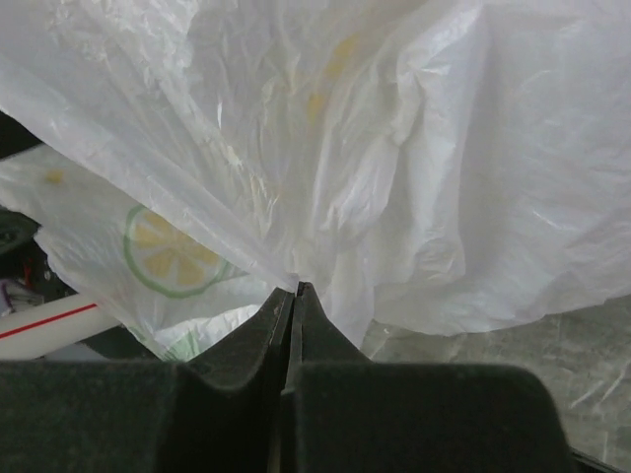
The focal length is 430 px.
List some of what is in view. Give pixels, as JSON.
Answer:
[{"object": "film", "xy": [398, 148]}]

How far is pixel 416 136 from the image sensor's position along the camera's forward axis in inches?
7.96

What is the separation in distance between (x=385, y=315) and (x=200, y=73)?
0.155 m

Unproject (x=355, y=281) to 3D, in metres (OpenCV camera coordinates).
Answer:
(0.019, 0.021, 0.200)

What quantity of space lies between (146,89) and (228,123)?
0.046 metres

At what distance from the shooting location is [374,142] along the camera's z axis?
0.662 feet

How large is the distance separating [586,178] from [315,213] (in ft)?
0.415

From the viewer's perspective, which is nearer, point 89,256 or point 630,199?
point 630,199

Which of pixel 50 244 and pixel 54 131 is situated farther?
pixel 50 244

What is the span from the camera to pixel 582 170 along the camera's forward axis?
0.198 metres

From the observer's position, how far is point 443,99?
7.80 inches

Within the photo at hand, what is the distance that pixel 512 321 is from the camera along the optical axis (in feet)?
0.729

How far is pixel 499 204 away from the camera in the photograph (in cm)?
21.2

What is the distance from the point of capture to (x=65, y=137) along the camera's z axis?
7.55 inches

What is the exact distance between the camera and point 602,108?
0.193m

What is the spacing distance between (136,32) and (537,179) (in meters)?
0.209

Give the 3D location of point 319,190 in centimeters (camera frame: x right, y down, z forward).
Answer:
(0.2, -2.1, 19.8)
